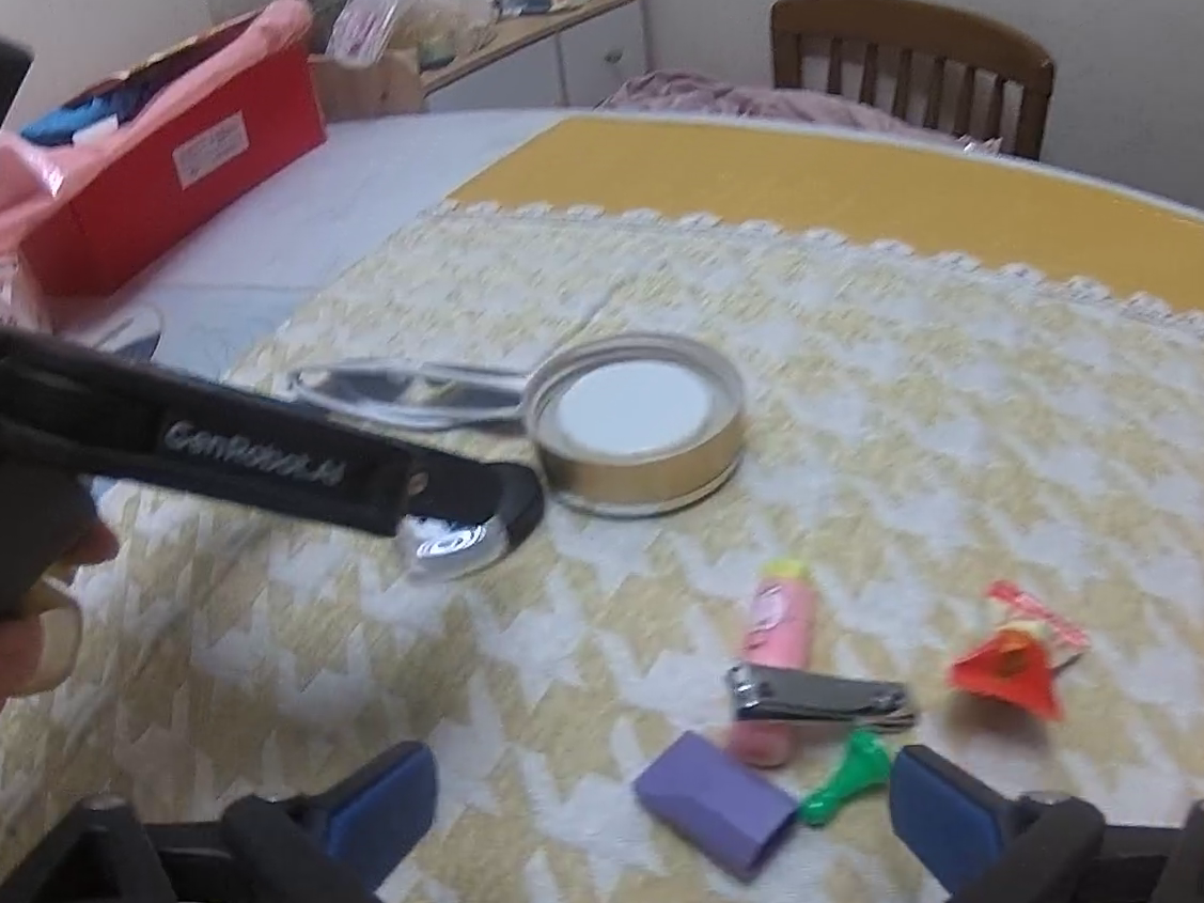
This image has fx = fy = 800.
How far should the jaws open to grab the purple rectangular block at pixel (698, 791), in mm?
22 millimetres

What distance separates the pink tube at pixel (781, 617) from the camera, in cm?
21.6 centimetres

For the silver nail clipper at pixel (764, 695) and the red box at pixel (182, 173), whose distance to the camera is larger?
The red box

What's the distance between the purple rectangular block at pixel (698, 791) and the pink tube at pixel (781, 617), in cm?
5.6 centimetres

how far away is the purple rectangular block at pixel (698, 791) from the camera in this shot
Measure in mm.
185 millimetres

